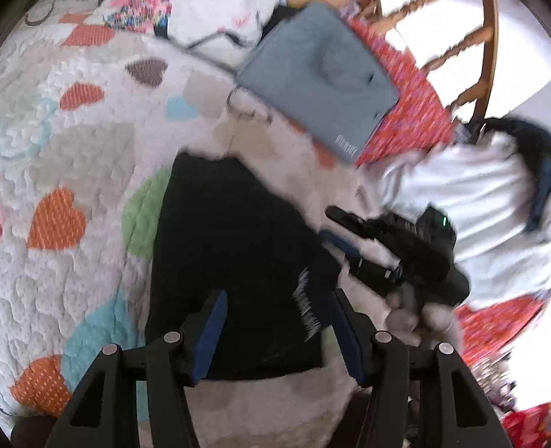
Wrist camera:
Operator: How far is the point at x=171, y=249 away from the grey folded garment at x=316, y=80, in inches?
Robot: Around 18.2 in.
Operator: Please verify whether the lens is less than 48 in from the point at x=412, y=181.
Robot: Yes.
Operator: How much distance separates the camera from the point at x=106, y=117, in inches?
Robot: Its depth is about 7.1 in.
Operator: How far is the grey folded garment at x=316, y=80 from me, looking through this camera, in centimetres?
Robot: The camera is 41.8 cm from the grey folded garment at x=316, y=80.
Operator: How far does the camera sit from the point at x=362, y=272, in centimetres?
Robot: It's roughly 26.3 cm from the lens.
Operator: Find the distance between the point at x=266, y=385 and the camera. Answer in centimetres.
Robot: Looks like 17.2 cm.
